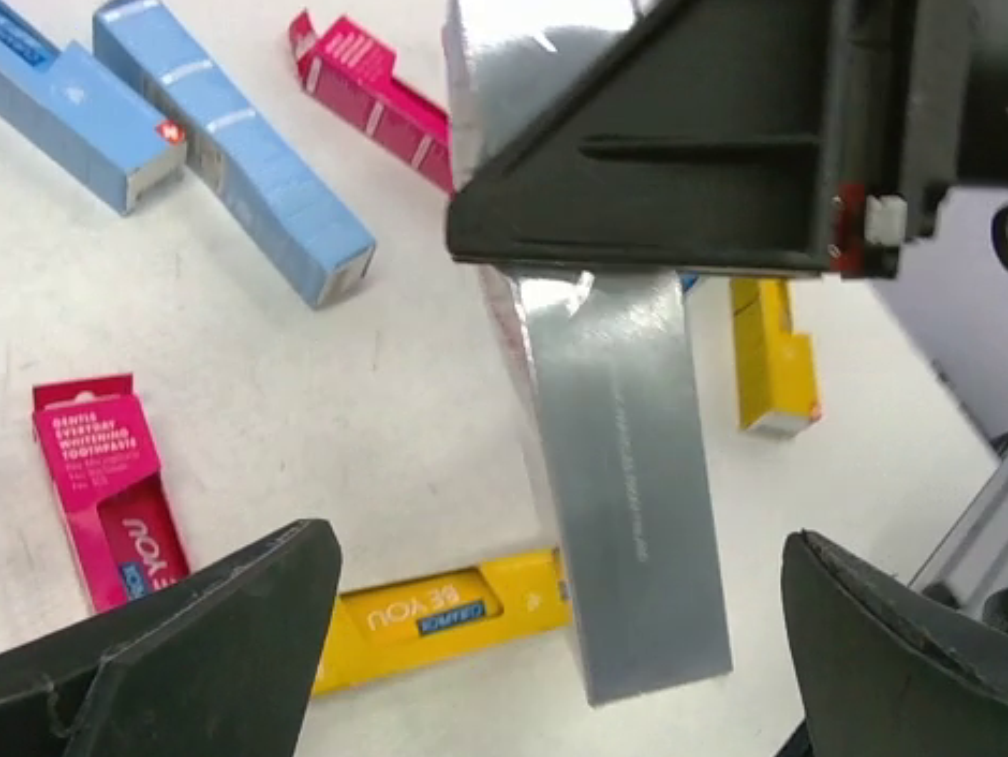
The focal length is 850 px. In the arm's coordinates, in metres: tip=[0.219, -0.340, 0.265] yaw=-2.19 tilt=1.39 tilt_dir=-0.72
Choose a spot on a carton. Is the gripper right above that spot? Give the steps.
Carton: pixel (625, 464)
Going straight down, the gripper lands at: (283, 731)
Error right in the image ≈ 0.030 m
Error up in the image ≈ 0.036 m
Image right, in the arm's axes = (cos(yaw), sin(yaw)) = (cos(-2.19), sin(-2.19)) = (-0.580, -0.814)
Image up, in the arm's axes = (-sin(yaw), cos(yaw)) = (0.814, -0.580)
Move = error right * image right + error up * image up = 0.030 * (-0.580, -0.814) + 0.036 * (0.814, -0.580) = (0.012, -0.045) m
Goal = tip + move = (0.219, -0.340) + (0.012, -0.045) = (0.231, -0.385) m
Length of the move = sqrt(0.012^2 + (-0.045)^2) = 0.047 m
Lined up (within 0.02 m)? 0.047 >= 0.02, so no
